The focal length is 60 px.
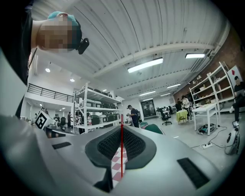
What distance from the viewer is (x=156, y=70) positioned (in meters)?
2.406

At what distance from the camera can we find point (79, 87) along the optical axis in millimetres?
6428

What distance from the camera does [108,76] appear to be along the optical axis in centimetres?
259.4

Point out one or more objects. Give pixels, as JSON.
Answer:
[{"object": "rod", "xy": [122, 145]}]

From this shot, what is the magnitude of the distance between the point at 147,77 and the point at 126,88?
1442mm

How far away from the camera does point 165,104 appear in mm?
5049

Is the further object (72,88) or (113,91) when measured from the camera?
(72,88)

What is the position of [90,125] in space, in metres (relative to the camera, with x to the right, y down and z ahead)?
(-0.716, 0.615, 1.135)

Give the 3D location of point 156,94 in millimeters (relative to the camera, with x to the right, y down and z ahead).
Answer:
(3412, -260, 5296)

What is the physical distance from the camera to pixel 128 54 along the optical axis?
161.9cm

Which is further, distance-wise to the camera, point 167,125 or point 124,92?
point 124,92

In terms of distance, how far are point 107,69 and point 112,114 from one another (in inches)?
64.59

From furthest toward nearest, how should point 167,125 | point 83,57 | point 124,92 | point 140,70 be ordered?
point 124,92
point 167,125
point 140,70
point 83,57

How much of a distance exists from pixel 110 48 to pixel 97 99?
5.813 feet

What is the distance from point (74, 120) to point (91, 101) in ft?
2.307

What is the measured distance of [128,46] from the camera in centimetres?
132.9

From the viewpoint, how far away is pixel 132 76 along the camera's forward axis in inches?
110.83

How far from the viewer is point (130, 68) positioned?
1.750 metres
